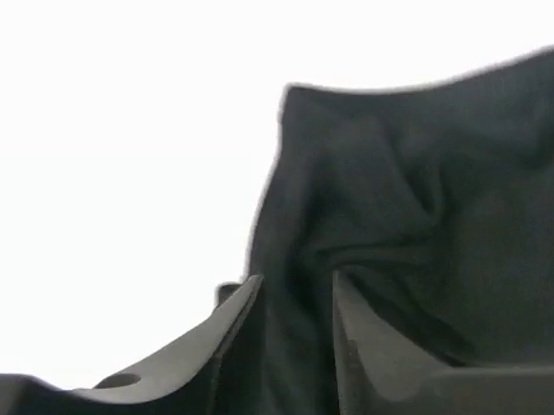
Q1. If I'm looking through this camera, how far away is the point at (75, 14)?
A1. About 0.280 meters

Q2. The point at (378, 299) — depth?
A2. About 0.165 meters

Q3. Measured from the camera, is the point at (260, 326) farther than the point at (58, 254)?
A3. No

Q4. Is the point at (74, 190) further back in the scene than the point at (462, 130)?
A4. Yes

Q5. What distance separates the point at (211, 20) from the camera?
A5. About 0.228 meters

Q6. The point at (75, 14) from the point at (211, 20), distance?
A6. About 0.098 meters

